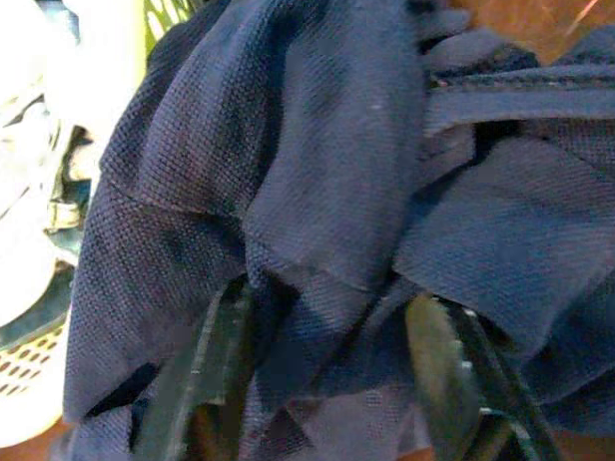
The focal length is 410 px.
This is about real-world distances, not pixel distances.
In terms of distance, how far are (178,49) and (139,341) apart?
7.1cm

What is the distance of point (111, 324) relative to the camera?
97 mm

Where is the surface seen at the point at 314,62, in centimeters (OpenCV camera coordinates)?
(0.2, -3.6, 8.6)

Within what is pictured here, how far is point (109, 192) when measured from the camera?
8.6 centimetres

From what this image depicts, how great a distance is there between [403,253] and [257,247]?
3.2 centimetres

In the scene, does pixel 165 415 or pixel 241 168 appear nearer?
pixel 165 415

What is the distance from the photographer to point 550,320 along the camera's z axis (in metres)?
0.08

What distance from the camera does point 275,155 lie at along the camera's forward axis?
9.2cm

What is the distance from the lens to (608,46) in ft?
0.31

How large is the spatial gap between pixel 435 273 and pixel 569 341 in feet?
0.15

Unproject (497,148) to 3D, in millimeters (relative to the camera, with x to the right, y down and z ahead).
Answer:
(43, -19, 93)

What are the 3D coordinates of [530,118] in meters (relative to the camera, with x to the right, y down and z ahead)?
(0.049, -0.025, 0.090)

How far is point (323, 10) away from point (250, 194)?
4.2 centimetres

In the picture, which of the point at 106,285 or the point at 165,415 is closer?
the point at 165,415

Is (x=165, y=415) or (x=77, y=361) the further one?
(x=77, y=361)

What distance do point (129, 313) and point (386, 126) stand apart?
7.4 cm

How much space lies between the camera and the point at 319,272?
9.1cm

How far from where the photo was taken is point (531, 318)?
0.08 m

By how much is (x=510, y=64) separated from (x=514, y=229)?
45 millimetres

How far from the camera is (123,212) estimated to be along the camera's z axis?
0.09 meters

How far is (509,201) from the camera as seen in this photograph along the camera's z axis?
8.9 centimetres
